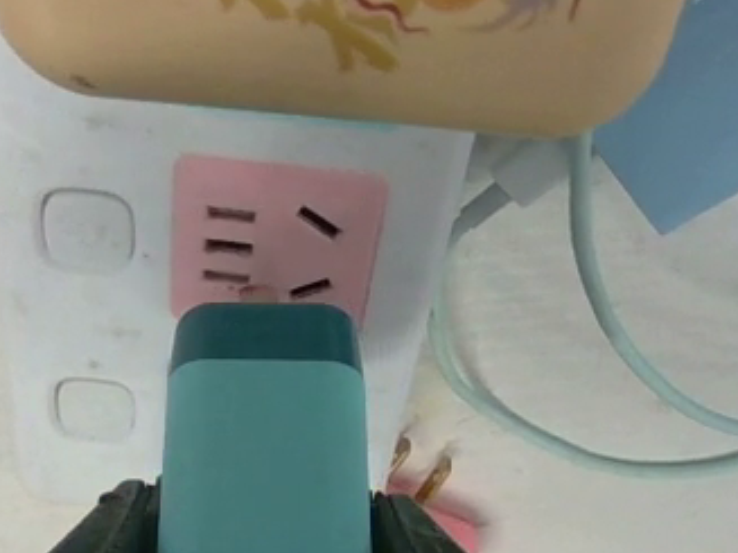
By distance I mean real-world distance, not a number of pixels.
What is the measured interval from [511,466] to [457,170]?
10.5cm

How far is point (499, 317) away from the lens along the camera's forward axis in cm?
21.2

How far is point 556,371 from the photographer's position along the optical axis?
0.724 ft

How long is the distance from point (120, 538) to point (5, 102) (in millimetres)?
74

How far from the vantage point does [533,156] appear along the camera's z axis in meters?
0.185

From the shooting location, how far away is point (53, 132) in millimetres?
151

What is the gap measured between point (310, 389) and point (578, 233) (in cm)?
8.3

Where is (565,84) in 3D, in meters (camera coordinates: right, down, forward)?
(0.016, -0.016, 0.085)

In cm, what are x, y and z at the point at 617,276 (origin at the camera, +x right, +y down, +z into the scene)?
(5.0, 0.0, 20.5)

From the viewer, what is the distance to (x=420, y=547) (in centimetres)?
10.8

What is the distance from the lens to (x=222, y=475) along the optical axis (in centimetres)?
12.1

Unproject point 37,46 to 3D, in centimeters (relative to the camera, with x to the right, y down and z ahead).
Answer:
(-2.8, -1.9, 8.1)

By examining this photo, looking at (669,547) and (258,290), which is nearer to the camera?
(258,290)

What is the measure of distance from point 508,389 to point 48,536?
0.434 feet

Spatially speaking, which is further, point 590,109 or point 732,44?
point 732,44

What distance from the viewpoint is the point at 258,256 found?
0.165 meters

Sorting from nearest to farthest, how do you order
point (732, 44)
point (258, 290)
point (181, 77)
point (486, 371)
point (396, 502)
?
point (181, 77), point (396, 502), point (732, 44), point (258, 290), point (486, 371)

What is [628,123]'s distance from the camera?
0.155 m

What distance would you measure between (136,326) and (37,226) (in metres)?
0.025

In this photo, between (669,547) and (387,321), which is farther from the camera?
(669,547)

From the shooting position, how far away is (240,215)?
6.30 inches

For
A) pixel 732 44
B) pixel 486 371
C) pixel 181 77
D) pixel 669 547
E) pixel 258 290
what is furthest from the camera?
pixel 669 547

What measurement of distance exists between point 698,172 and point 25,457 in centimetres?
13.7
